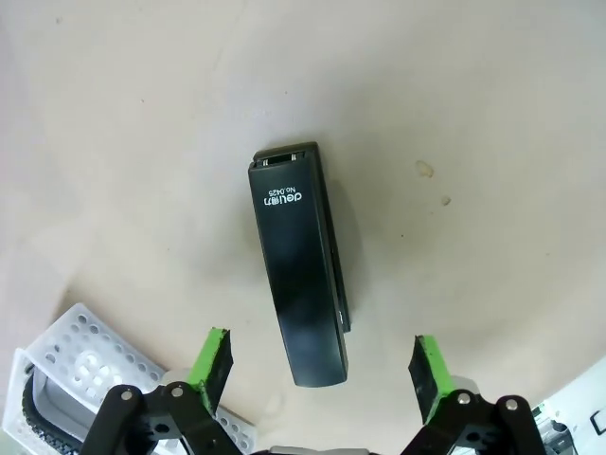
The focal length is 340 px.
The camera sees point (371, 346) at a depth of 0.223 metres.
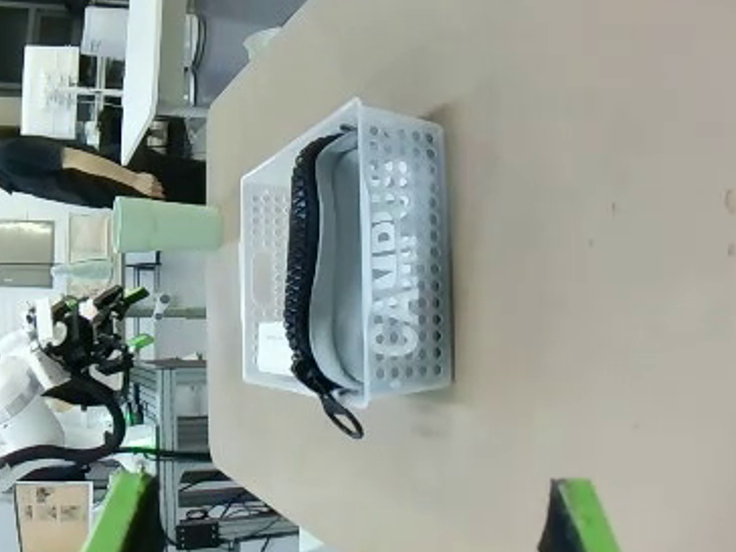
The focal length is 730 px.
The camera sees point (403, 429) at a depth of 0.585 metres.
